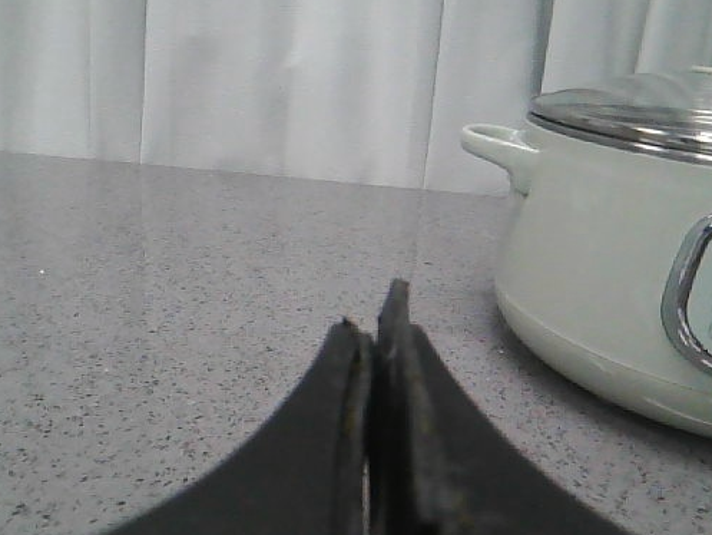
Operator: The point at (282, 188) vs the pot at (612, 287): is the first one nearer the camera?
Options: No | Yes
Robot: No
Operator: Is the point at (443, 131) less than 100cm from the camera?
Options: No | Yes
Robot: Yes
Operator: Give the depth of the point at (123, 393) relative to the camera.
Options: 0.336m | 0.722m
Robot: 0.336m
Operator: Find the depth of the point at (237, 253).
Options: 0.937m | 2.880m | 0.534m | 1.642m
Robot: 0.534m
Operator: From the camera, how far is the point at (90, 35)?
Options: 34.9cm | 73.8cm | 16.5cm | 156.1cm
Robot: 73.8cm
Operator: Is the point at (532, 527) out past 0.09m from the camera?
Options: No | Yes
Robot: No
